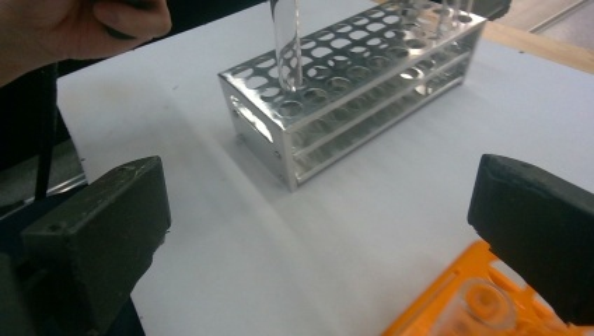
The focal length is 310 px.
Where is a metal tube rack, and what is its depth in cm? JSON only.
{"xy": [387, 59], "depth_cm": 25.9}
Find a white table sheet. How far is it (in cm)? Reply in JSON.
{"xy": [310, 262], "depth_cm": 22.2}
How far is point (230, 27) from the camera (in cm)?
49.8
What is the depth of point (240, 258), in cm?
22.9
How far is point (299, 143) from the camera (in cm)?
24.1
